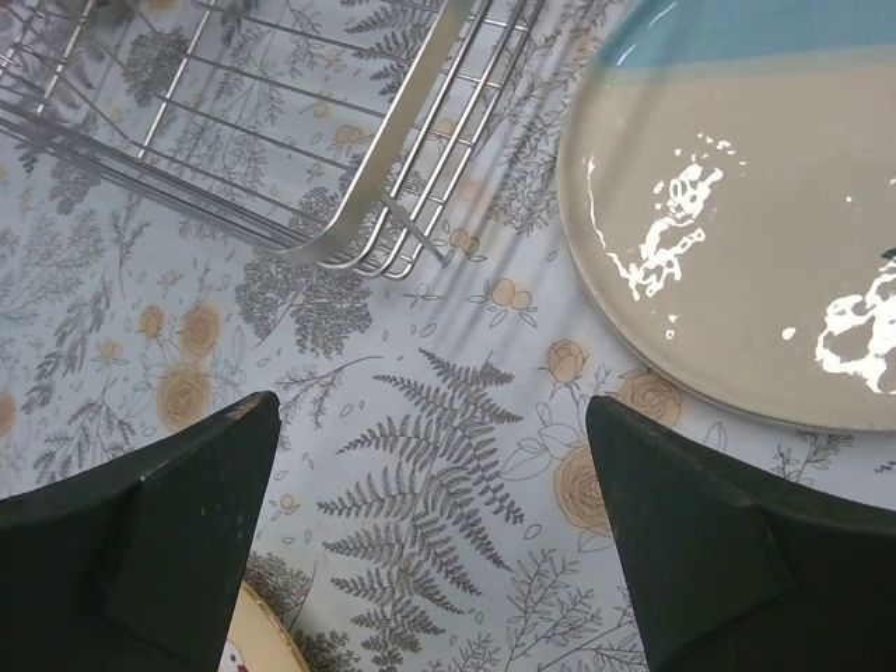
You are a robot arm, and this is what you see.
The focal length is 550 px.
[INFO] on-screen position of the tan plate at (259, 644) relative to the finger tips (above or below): below
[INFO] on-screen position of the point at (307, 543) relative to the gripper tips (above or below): below
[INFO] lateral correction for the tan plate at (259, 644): left
